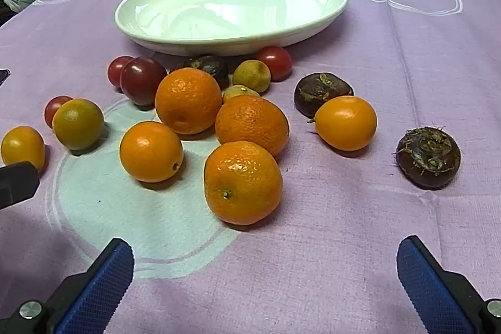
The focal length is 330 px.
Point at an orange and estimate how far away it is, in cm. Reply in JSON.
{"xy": [151, 148], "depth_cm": 17.9}
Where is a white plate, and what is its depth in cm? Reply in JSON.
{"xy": [231, 7], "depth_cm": 35.8}
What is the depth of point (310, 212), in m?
0.179
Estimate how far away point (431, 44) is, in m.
0.295
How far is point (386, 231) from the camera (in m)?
0.167
